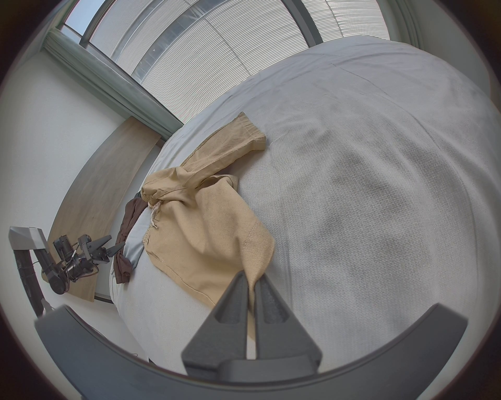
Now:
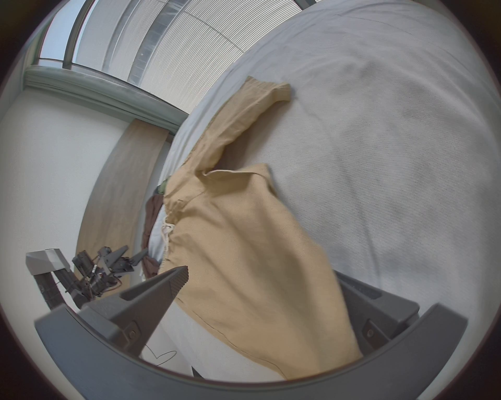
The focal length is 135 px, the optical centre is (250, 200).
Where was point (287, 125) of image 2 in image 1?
[256, 170]
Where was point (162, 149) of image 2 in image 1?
[150, 153]
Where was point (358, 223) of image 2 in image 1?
[284, 249]
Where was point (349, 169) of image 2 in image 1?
[286, 214]
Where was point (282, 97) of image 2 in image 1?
[258, 147]
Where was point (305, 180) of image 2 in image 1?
[257, 216]
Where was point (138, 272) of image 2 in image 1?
[106, 270]
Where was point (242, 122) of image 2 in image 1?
[224, 161]
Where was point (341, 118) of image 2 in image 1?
[291, 175]
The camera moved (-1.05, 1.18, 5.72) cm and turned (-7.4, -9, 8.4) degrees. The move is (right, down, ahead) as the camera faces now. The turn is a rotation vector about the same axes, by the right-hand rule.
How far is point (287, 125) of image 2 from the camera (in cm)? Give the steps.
In image 1: (256, 170)
Lens distortion: too large to triangulate
Depth ~ 14.7 cm
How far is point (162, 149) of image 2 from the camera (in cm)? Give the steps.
In image 1: (150, 153)
Lens distortion: too large to triangulate
Depth ~ 109.5 cm
